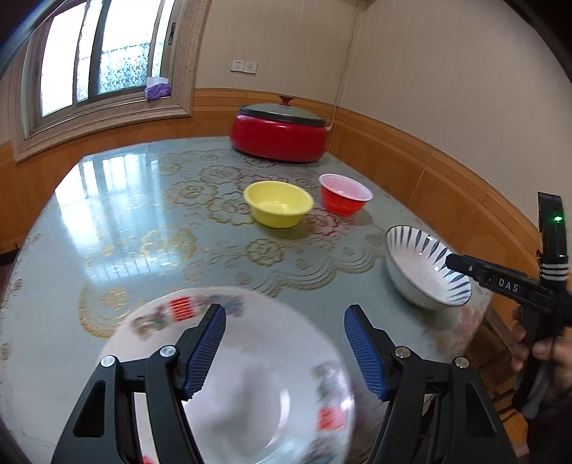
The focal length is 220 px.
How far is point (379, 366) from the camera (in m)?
0.070
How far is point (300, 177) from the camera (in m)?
0.568
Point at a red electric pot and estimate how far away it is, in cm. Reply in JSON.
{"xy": [275, 131], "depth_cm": 55.7}
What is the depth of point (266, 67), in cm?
108.3
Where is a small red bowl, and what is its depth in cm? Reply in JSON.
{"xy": [344, 202], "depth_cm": 40.8}
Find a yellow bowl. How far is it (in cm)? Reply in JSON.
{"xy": [277, 203], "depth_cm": 41.6}
